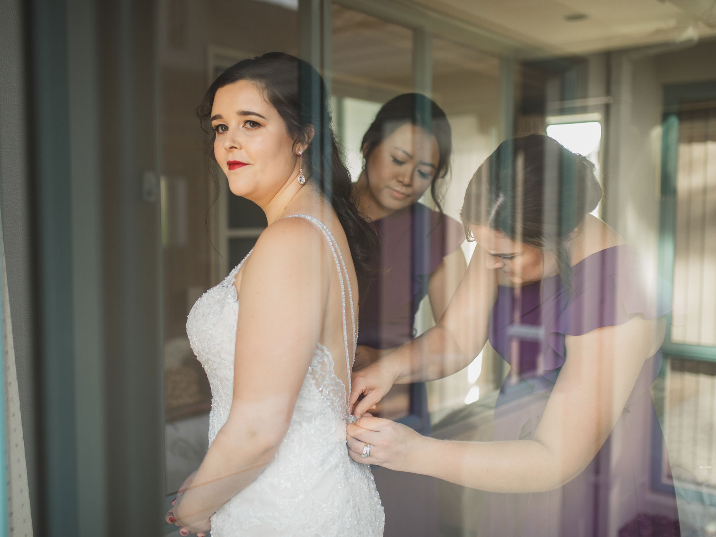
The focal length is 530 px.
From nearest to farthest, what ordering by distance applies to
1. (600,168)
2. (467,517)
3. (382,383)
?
1. (600,168)
2. (382,383)
3. (467,517)

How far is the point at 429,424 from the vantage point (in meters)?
1.56

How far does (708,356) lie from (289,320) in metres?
0.59

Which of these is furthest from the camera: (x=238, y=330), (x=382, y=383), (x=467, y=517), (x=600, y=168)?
(x=467, y=517)

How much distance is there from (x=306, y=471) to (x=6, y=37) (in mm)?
778

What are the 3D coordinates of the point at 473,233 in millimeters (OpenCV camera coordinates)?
(227, -70, 1034)

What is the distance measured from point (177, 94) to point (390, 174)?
55 cm

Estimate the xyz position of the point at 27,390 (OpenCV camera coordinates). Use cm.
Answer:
(-51, 19, 81)

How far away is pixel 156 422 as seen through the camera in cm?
92

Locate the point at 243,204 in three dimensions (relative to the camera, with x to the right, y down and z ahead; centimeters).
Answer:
(-36, -20, 164)

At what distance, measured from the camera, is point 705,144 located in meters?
0.71

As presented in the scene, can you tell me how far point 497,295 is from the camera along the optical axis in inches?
43.8

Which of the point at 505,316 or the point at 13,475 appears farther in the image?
the point at 505,316

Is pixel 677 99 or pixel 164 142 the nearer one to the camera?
pixel 677 99

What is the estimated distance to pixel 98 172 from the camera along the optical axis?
32.3 inches

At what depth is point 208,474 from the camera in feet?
2.59

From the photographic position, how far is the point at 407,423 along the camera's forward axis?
158 centimetres

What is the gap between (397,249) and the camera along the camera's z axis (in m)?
1.46

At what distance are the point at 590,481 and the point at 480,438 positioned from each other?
9.6 inches

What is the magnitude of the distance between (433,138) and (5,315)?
3.32 feet

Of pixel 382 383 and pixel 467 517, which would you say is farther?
pixel 467 517

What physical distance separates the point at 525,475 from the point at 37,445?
76 cm

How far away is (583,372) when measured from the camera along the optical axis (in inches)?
31.8
